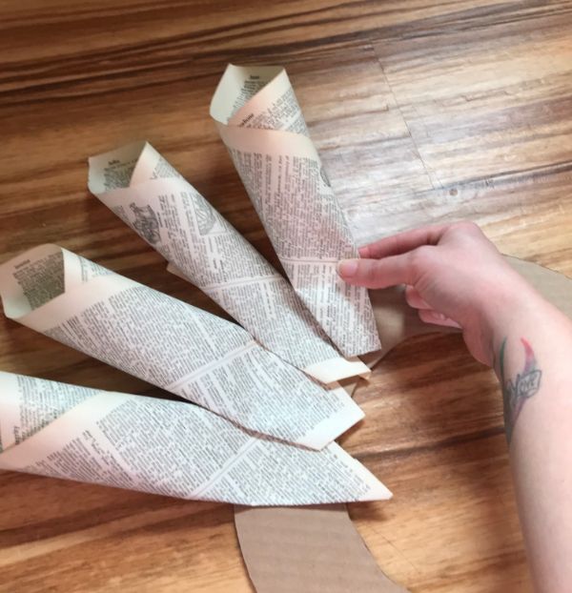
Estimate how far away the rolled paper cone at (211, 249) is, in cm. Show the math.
Endpoints: (104, 154), (340, 381)
Physical span ≈ 34.5 cm
Span in the image = √((340 - 104)² + (381 - 154)²) = 327 px
Focal length ≈ 640 px
Depth = focal length · physical span / span in the image = 640 · 34.5 / 327 = 67.5 cm
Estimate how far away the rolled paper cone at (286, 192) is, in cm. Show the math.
Endpoints: (234, 64), (353, 357)
Physical span ≈ 33.5 cm
Span in the image = √((353 - 234)² + (357 - 64)²) = 316 px
Depth = focal length · physical span / span in the image = 640 · 33.5 / 316 = 67.8 cm
